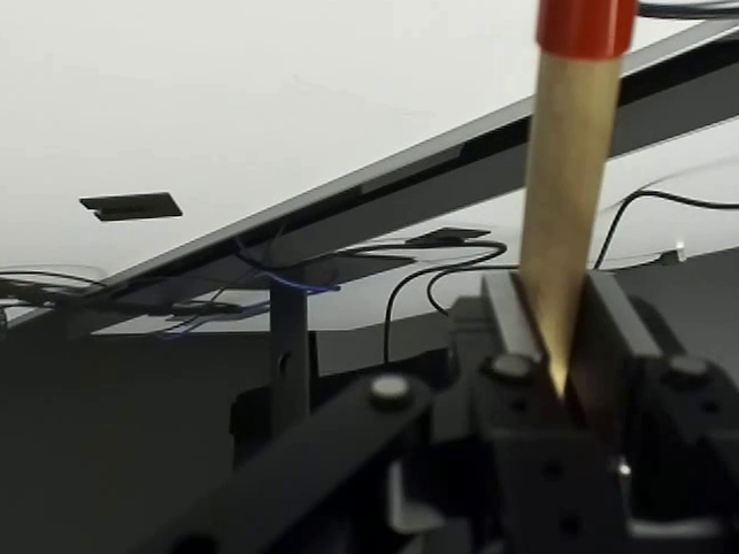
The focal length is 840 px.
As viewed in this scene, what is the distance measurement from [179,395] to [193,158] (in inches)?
49.60

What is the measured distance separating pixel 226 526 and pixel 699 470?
0.061 metres

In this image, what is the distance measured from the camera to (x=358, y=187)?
89.5cm

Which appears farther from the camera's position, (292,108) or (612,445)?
(292,108)

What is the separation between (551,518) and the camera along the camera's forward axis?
0.090 m

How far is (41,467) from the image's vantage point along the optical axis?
1.648 metres

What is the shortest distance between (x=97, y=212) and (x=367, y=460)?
0.737 meters

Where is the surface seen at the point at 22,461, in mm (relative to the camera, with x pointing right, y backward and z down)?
(-651, -1626, 345)

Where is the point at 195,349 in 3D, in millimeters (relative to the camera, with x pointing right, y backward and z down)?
(-380, -1873, 159)

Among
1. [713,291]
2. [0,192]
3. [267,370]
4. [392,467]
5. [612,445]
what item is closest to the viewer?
[392,467]

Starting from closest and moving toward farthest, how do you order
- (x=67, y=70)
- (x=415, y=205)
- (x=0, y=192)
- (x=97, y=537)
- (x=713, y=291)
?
1. (x=67, y=70)
2. (x=0, y=192)
3. (x=415, y=205)
4. (x=713, y=291)
5. (x=97, y=537)

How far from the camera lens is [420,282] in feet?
4.555

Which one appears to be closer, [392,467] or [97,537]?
[392,467]

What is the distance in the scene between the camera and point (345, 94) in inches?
21.73

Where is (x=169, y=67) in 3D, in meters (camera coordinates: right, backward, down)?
(-0.117, -0.491, -0.123)

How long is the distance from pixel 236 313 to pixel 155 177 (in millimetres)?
844

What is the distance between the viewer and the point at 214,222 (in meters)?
0.869

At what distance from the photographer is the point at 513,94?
57.4 centimetres

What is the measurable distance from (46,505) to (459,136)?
132.8 cm

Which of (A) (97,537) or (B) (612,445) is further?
(A) (97,537)

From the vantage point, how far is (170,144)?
62.4cm

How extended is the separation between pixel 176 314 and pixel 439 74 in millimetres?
964

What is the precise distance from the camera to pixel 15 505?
1610mm
